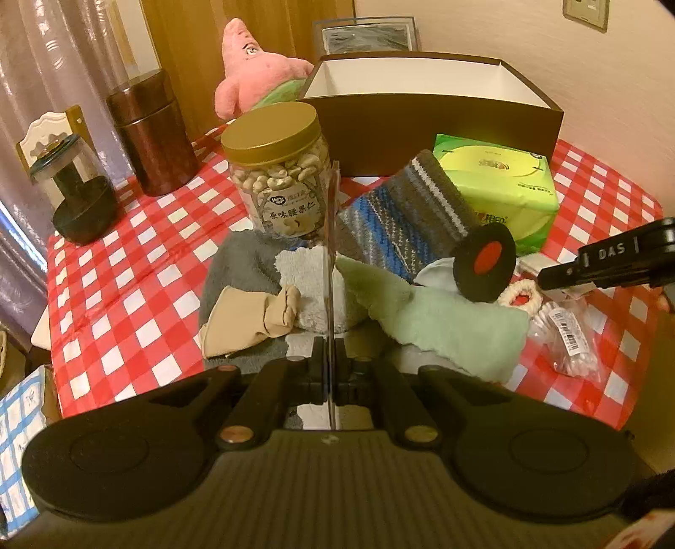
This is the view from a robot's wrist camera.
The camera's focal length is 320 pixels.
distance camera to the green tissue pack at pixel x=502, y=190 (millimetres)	248
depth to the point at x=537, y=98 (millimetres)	336
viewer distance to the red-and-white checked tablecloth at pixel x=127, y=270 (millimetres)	354
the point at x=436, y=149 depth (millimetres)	296
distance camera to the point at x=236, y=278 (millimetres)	290
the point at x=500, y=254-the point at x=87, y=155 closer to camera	point at x=500, y=254
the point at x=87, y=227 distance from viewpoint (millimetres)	380
